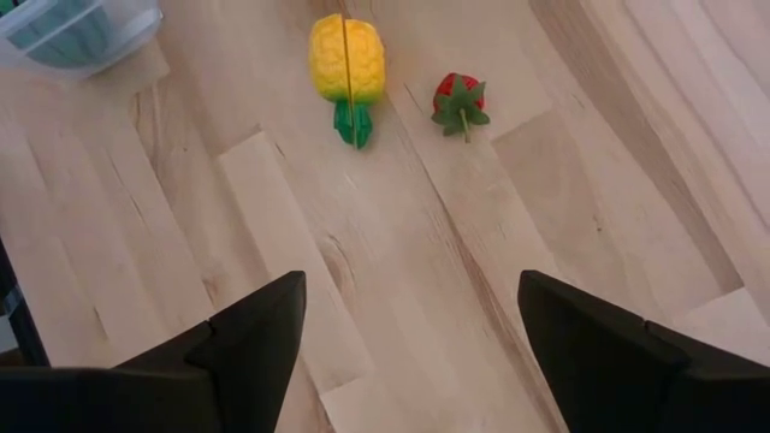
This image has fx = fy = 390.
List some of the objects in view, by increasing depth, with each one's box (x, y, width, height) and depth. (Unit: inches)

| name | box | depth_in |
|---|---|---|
| yellow toy pineapple | [309, 14, 76, 135] | 9.3 |
| red toy strawberry | [432, 72, 58, 70] | 9.4 |
| clear plastic container | [0, 0, 162, 79] | 10.1 |

